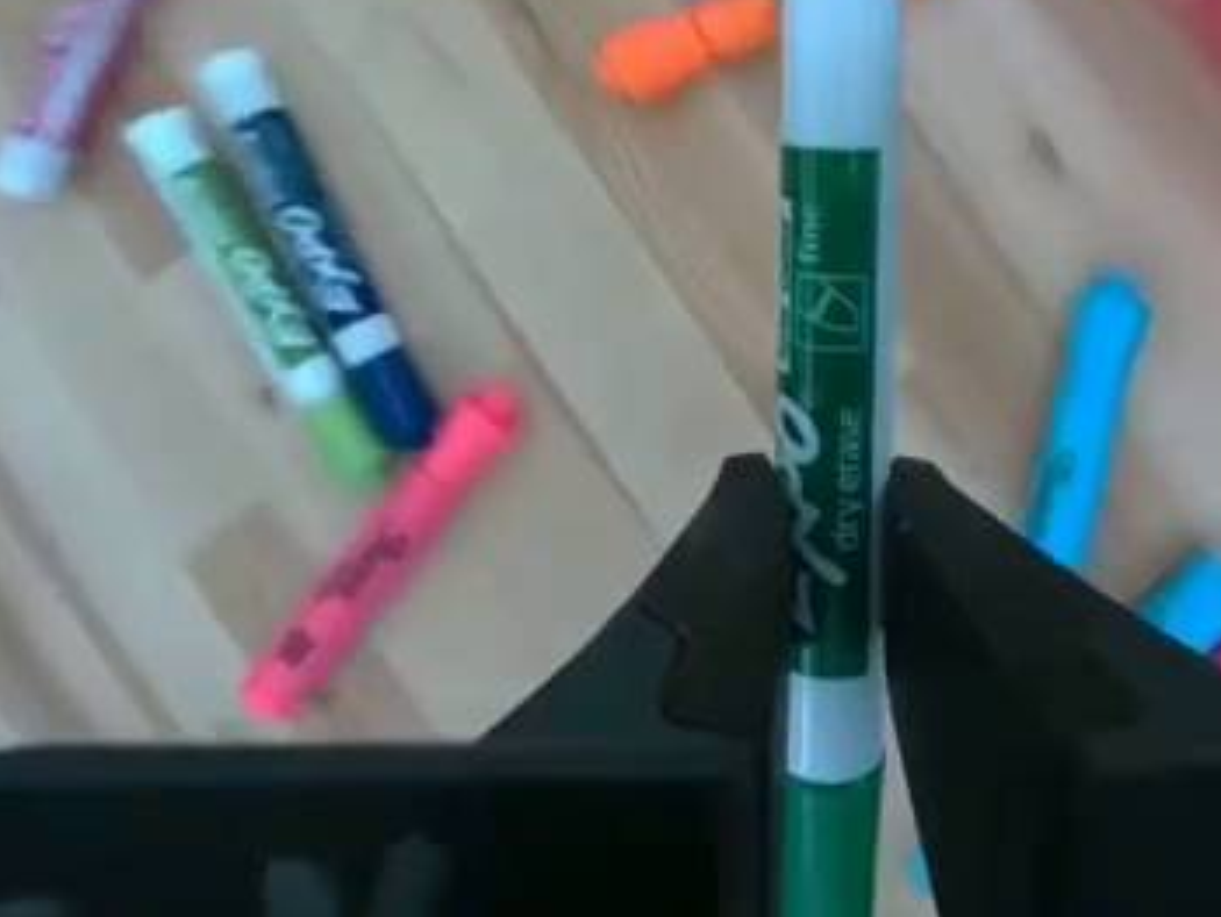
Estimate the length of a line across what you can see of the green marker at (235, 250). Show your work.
Real size ≈ 12.1 cm
Edge pixels: (152, 114), (379, 486)
Apparent size = √((379 − 152)² + (486 − 114)²) = 436 px
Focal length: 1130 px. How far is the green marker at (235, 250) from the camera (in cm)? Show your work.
Depth = focal length × real size / apparent size = 1130 × 12.1 / 436 = 31.4 cm
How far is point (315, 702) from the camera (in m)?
0.342
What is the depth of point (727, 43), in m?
0.289
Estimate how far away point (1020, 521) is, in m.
0.301
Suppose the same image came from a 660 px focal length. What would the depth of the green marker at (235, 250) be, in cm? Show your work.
Depth = focal length × real size / apparent size = 660 × 12.1 / 436 = 18.3 cm
